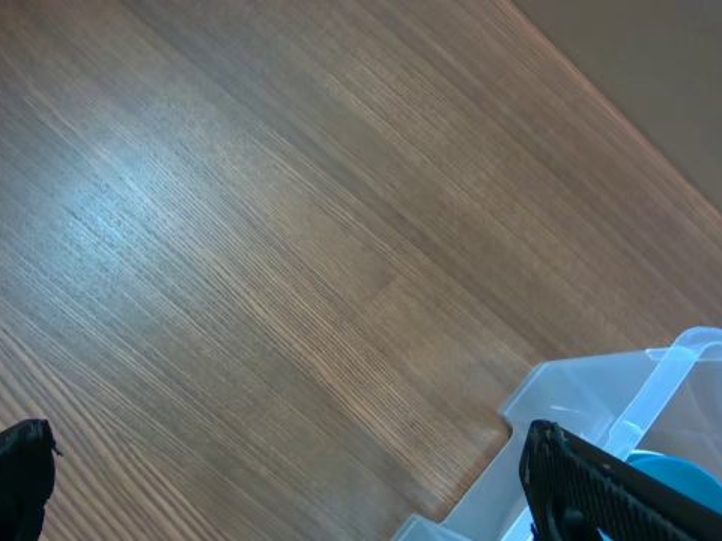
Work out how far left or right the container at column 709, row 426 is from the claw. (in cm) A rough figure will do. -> right: 28
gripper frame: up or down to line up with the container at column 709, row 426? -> down
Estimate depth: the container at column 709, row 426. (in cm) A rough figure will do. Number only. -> 32
